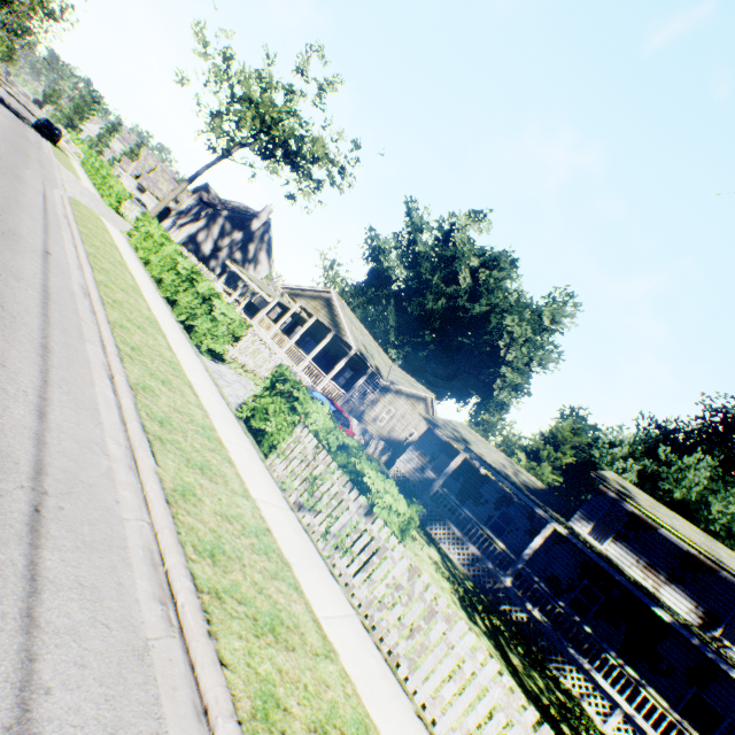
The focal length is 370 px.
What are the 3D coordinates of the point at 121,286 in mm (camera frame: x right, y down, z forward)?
(-7504, -2466, 11195)

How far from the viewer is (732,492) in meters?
27.8

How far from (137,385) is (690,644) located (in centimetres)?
2352

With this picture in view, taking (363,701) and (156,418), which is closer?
(363,701)

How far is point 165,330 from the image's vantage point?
11047mm

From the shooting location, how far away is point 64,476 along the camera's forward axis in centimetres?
378

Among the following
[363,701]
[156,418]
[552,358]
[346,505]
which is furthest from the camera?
[552,358]

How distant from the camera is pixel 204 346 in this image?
12.1 metres

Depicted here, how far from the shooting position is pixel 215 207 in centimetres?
4434

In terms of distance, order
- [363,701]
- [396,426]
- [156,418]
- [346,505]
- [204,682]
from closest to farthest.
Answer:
[204,682], [363,701], [156,418], [346,505], [396,426]

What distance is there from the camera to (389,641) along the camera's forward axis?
5.54 metres

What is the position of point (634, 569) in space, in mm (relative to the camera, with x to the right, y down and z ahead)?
(12999, 9812, 17891)

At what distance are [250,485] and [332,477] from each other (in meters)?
1.57

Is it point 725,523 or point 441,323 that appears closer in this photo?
point 725,523

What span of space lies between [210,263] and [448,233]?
1449 inches

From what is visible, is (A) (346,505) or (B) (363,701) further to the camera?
(A) (346,505)

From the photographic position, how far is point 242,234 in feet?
151

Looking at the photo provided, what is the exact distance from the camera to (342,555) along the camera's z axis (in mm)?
6820

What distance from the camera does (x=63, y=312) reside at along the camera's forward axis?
692 cm

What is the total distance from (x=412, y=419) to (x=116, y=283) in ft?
79.2

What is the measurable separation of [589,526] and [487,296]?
37694 millimetres

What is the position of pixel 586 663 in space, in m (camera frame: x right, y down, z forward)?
(8.06, 10.90, 13.55)

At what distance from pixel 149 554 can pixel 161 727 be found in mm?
1561
